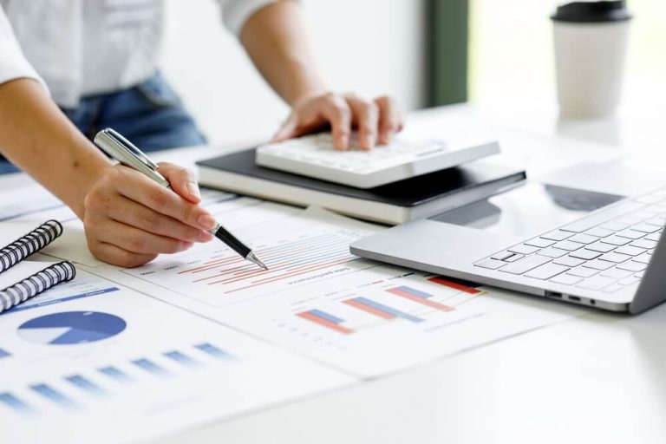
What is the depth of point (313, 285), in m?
1.166
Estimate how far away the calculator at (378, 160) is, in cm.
136.7
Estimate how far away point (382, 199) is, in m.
1.351
